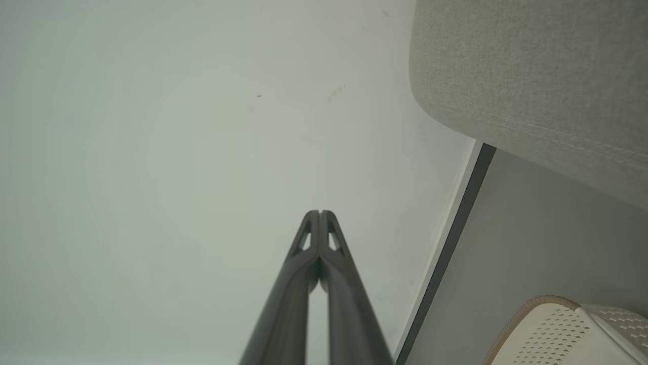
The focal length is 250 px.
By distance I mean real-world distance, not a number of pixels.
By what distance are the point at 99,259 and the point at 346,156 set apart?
77.5 cm

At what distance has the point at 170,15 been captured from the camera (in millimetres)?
458

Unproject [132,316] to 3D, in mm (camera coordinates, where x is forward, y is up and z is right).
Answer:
(818, -392, -652)

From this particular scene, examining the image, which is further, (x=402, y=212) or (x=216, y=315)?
(x=216, y=315)

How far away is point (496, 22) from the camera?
0.632ft

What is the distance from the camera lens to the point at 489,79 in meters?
0.215

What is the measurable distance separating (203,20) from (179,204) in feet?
1.400

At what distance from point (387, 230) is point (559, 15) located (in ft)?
2.005

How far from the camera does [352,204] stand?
672 millimetres

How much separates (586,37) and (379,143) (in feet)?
1.553

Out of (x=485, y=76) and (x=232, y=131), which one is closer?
(x=485, y=76)

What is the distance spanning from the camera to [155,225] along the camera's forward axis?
2.181 ft

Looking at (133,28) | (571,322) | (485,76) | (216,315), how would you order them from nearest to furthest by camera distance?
1. (485,76)
2. (571,322)
3. (133,28)
4. (216,315)

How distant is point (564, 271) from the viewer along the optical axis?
1.458 ft

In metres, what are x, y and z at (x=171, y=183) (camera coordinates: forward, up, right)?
(0.614, 0.048, -0.380)

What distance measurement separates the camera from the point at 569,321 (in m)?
0.354

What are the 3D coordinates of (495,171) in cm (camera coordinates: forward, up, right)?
(62.8, 8.0, 44.9)

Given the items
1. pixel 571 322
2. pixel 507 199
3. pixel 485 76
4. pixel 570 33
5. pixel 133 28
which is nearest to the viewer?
pixel 570 33

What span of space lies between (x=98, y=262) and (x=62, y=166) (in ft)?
0.996

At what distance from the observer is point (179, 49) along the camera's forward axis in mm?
485

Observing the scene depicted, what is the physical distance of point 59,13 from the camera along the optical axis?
1.417 feet

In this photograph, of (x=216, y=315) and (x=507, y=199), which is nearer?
(x=507, y=199)

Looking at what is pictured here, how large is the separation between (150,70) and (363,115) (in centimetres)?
46.2
